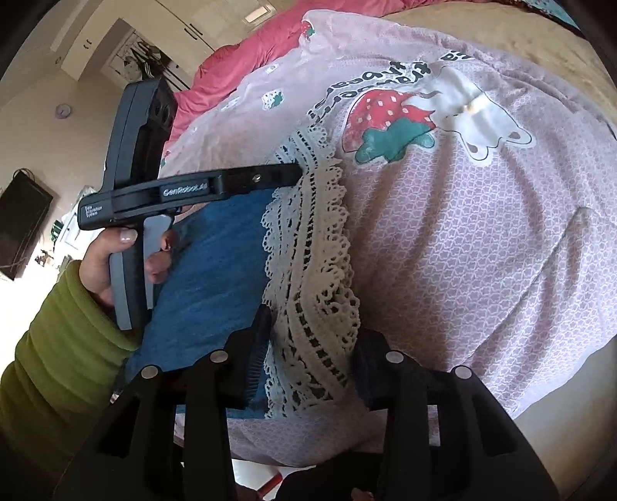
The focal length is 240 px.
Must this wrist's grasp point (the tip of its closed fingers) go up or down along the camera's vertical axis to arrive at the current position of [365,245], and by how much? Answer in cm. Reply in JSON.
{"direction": "up", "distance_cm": 4.1}

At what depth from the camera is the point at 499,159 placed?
9.4cm

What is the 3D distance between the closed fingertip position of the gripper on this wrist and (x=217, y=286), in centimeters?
8.1

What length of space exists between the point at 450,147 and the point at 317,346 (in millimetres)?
127

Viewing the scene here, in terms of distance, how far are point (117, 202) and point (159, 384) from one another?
0.11 meters

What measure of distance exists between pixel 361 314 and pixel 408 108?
150 millimetres

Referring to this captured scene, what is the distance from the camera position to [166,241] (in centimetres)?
16.5

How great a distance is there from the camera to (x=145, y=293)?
0.545 feet

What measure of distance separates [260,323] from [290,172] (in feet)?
0.32

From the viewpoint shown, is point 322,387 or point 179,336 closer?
point 322,387

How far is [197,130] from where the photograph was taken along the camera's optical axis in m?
0.54

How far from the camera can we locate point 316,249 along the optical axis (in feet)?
0.38

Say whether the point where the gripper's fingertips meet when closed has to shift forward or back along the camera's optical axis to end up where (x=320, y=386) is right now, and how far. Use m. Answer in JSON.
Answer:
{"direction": "back", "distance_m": 0.039}

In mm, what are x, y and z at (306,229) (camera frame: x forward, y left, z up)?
(125, 0, 13)

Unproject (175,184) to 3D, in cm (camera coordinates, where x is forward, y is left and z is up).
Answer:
(11.4, 7.3, 3.9)

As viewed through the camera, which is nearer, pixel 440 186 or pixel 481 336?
pixel 481 336

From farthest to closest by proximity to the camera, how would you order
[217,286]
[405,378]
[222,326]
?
[217,286], [222,326], [405,378]

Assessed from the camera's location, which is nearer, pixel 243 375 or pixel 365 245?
pixel 243 375

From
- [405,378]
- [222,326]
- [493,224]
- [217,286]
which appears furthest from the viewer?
[217,286]

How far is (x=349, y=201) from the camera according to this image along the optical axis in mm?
130

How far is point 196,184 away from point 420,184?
0.12 meters

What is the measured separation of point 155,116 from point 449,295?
0.691 ft

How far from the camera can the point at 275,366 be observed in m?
0.11

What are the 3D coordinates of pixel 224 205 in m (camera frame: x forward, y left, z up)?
(0.214, 0.079, 0.046)

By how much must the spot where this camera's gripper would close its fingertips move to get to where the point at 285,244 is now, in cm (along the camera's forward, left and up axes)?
(0.6, 1.3, 4.2)

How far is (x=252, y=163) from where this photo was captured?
0.26 metres

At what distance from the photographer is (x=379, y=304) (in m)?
0.10
